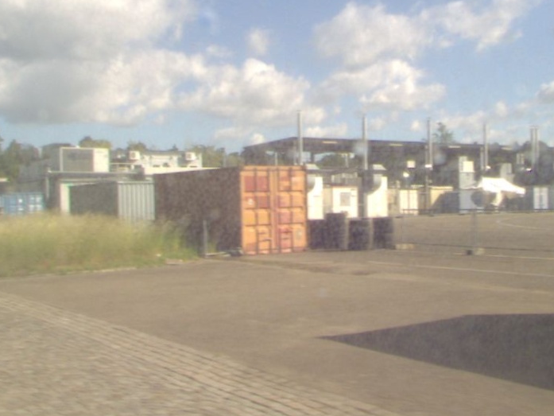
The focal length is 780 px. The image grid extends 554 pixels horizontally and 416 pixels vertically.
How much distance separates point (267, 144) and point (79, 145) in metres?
21.5

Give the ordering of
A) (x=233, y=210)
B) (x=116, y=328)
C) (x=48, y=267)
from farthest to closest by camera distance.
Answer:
(x=233, y=210)
(x=48, y=267)
(x=116, y=328)

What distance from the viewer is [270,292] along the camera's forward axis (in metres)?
13.1

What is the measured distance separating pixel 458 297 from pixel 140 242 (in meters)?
11.4

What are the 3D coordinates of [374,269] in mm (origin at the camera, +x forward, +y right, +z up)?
(17466, 2196, -1331)

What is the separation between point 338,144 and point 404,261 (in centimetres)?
5695

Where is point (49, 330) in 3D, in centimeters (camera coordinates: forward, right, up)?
(991, -286, -149)

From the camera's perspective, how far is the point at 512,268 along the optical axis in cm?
1624

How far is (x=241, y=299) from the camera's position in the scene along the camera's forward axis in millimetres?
12313

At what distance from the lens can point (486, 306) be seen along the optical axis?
10978 mm

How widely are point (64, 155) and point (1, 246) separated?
34299 mm

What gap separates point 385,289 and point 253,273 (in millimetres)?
3971

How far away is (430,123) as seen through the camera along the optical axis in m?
75.6

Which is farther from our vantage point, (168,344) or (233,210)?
(233,210)

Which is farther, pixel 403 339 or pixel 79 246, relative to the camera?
pixel 79 246

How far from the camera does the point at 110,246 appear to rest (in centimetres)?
2079

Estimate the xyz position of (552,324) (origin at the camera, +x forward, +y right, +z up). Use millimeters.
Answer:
(9247, 3294, -1337)

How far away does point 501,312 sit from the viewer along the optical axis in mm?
10300

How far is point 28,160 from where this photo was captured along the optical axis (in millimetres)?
60770

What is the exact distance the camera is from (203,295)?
1295 centimetres

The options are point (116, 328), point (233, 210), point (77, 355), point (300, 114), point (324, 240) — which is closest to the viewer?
point (77, 355)

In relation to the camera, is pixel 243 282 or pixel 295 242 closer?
pixel 243 282

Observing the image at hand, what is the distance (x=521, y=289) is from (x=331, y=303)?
11.8 feet
